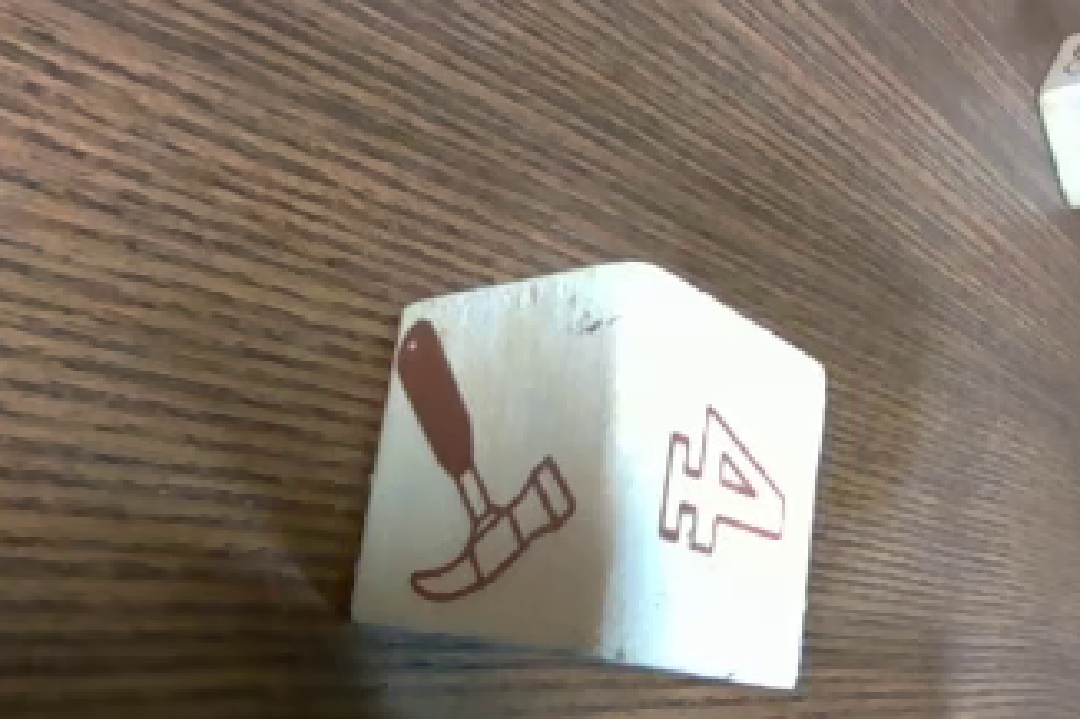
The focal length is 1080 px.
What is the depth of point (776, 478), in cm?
9.1
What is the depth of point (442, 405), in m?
0.093
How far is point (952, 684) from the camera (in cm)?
19.3
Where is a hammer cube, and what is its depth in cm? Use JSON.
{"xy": [591, 475], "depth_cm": 7.9}
